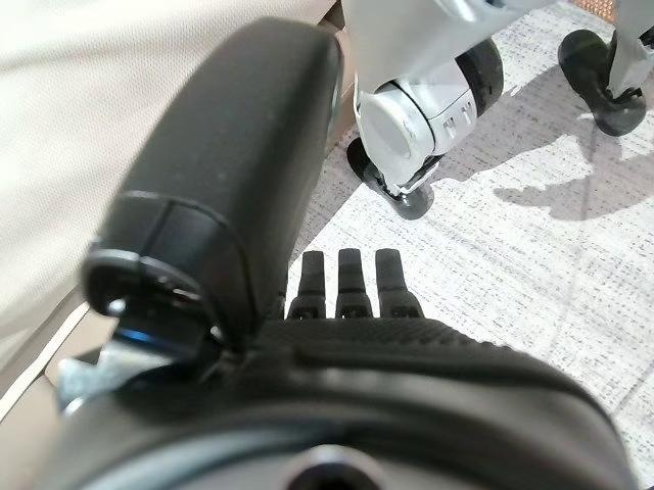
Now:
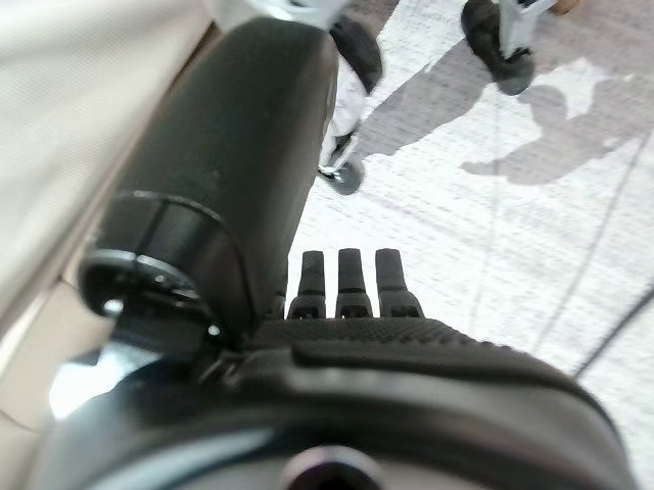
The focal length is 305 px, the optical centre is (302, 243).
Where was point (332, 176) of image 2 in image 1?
[399, 198]
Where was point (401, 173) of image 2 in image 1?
[472, 204]
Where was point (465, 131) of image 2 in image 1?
[551, 170]
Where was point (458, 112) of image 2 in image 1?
[545, 149]
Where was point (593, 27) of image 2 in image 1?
out of view
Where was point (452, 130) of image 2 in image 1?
[536, 167]
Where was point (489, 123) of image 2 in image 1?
[579, 165]
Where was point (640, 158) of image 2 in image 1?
out of view
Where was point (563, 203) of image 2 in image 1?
[652, 264]
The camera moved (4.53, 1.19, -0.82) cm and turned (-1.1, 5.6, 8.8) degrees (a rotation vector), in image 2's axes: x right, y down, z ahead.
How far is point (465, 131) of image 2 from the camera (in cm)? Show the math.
In image 1: (551, 170)
Lens distortion: small
Without the rotation = (551, 170) rotated by (1.1, -5.6, -8.8) degrees = (493, 136)
Shift in x = 493 − 465 = 28 px
Pixels from centre = 493 − 302 = 191 px
Depth = (focal length × move right − pixels from centre × move ahead) / shift = (305 × 4.53 − 191 × (-0.82)) / 28 = (1381.65 − (-156.62)) / 28 = 1538.27 / 28 = 54.9 cm
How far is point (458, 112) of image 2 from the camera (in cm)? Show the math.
In image 1: (545, 149)
Lens distortion: small
Without the rotation = (545, 149) rotated by (1.1, -5.6, -8.8) degrees = (485, 117)
Shift in x = 485 − 458 = 27 px
Pixels from centre = 485 − 302 = 183 px
Depth = (focal length × move right − pixels from centre × move ahead) / shift = (305 × 4.53 − 183 × (-0.82)) / 27 = (1381.65 − (-150.06)) / 27 = 1531.71 / 27 = 56.7 cm
